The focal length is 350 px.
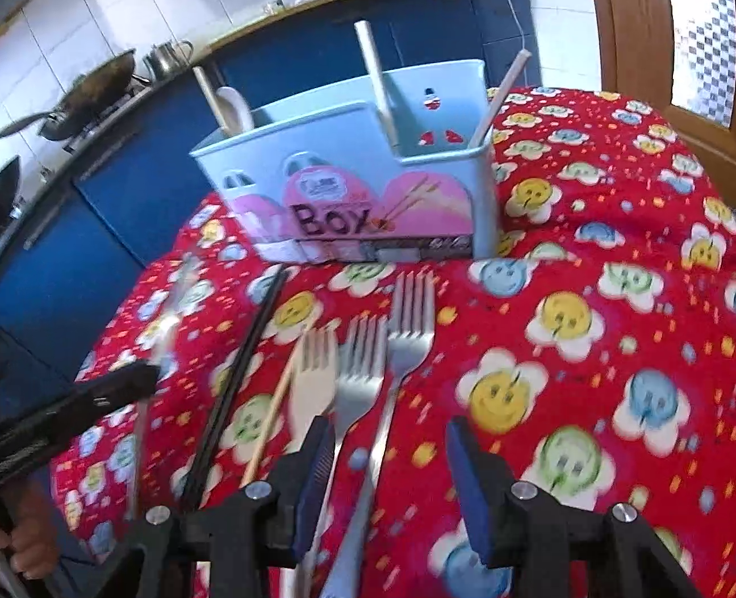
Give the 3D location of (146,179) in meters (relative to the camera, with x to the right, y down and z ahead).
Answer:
(-0.476, -0.268, 0.609)

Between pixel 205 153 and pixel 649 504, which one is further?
pixel 205 153

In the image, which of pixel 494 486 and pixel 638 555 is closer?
pixel 638 555

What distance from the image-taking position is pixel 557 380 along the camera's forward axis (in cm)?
13.5

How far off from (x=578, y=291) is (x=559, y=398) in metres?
0.063

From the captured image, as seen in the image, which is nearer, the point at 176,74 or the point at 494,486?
the point at 494,486

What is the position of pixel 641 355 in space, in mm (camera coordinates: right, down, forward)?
(128, 23, 125)

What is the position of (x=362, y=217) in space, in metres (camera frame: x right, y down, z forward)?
(-0.003, -0.049, 0.204)

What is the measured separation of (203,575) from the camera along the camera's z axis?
0.122 meters

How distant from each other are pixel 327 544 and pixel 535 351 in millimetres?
130

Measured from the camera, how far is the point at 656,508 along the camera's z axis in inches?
3.22

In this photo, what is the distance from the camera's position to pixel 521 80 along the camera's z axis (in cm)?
112.2

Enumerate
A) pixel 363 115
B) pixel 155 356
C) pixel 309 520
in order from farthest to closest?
1. pixel 155 356
2. pixel 363 115
3. pixel 309 520

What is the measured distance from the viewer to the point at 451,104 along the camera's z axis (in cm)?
18.7

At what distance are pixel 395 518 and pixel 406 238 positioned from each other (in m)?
0.153

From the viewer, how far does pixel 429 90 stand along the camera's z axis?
184mm

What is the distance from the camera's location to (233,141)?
18.5cm

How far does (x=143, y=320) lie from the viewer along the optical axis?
0.296 m

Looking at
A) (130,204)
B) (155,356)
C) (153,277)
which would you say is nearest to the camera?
(155,356)

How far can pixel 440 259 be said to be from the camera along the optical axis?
0.213m

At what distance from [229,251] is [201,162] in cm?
13.5

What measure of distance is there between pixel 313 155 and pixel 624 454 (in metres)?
0.208

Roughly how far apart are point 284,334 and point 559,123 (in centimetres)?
32.5
